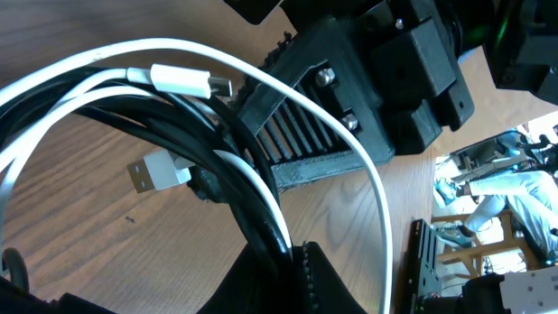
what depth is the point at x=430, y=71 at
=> 11.1 centimetres
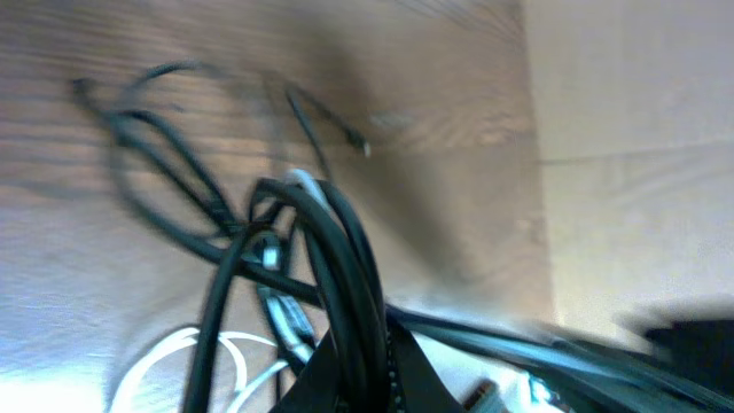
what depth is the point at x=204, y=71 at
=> 29.7 centimetres
